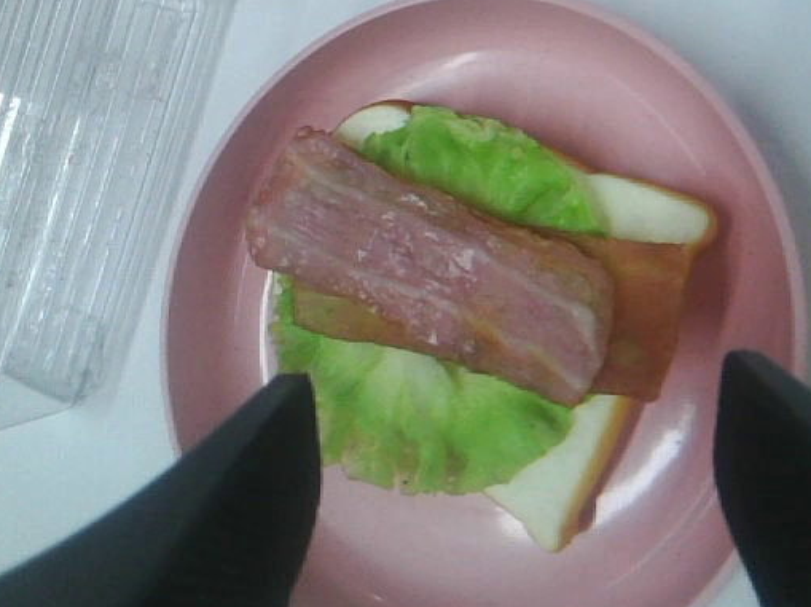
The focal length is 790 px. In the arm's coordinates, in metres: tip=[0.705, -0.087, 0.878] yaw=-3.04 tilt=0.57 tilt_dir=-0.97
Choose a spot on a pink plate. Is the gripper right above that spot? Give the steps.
Pink plate: pixel (542, 62)
Going straight down, the gripper lands at: (599, 375)
Error right in the image ≈ -0.022 m
Error up in the image ≈ 0.096 m
Image right, in the arm's axes = (cos(yaw), sin(yaw)) = (cos(-3.04), sin(-3.04)) = (-0.995, -0.101)
Image up, in the arm's axes = (-sin(yaw), cos(yaw)) = (0.101, -0.995)
Move = error right * image right + error up * image up = -0.022 * (-0.995, -0.101) + 0.096 * (0.101, -0.995) = (0.032, -0.093) m
Goal = tip + move = (0.705, -0.087) + (0.032, -0.093) = (0.737, -0.180) m
Distance to move = sqrt(0.032^2 + (-0.093)^2) = 0.098 m
Lined up (within 0.02 m)? 0.098 >= 0.02, so no
